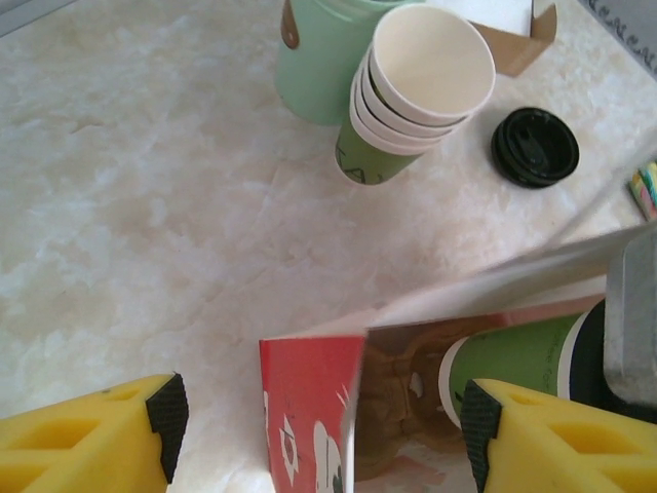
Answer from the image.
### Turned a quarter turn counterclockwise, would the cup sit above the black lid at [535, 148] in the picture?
no

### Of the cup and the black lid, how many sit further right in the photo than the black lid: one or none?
none

